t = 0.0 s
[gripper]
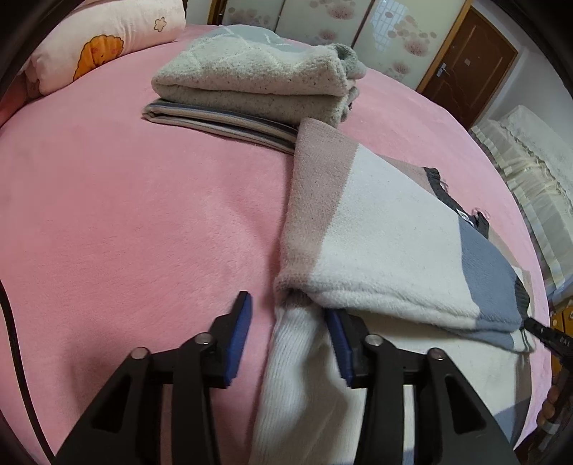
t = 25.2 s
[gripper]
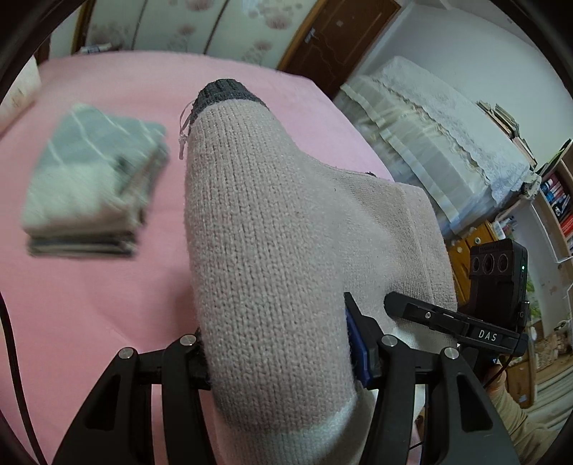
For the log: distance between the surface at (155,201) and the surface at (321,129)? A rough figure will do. roughly 26 in
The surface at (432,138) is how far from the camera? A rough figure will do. roughly 40 in
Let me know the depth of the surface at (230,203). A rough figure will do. roughly 3 in
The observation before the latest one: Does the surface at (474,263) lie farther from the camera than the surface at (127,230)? yes
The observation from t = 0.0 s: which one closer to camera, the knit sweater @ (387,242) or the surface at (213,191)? the knit sweater @ (387,242)
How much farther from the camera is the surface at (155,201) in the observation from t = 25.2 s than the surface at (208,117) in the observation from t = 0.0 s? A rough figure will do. 6 in
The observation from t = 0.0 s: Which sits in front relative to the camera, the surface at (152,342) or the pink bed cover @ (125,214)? the surface at (152,342)
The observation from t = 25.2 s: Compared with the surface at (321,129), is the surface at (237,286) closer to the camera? yes
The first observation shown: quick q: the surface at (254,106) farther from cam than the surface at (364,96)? no
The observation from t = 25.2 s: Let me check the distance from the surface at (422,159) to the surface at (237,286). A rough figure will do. roughly 55 in
